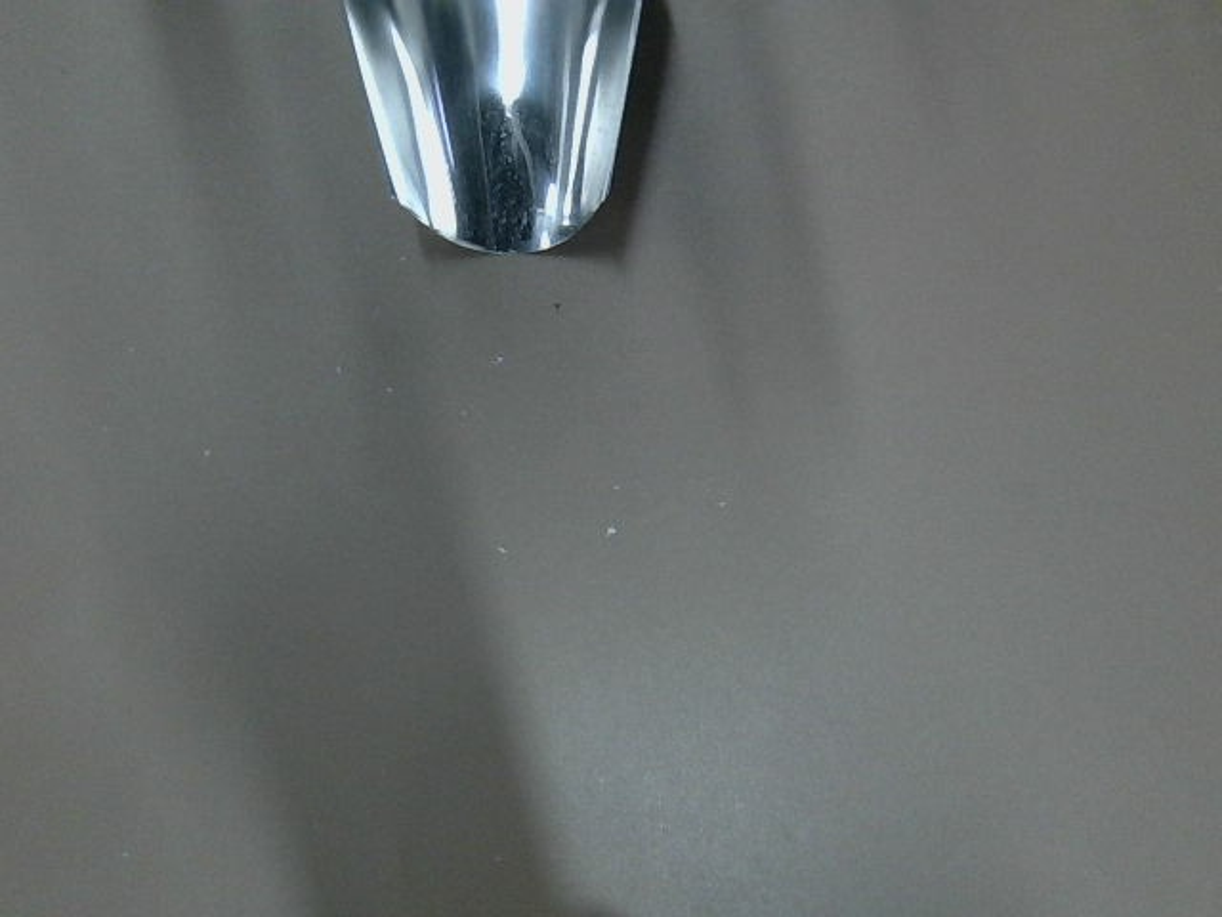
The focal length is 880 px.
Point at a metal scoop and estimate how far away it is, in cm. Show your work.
Location: (501, 115)
Edge pixels: (375, 127), (621, 127)
Apparent size = 621 − 375 = 246 px
Actual size ≈ 7.8 cm
Depth = focal length × actual size ÷ apparent size = 880 × 7.8 ÷ 246 = 27.9 cm
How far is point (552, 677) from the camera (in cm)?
30.7
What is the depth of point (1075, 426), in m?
0.30
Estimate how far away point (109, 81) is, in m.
0.30
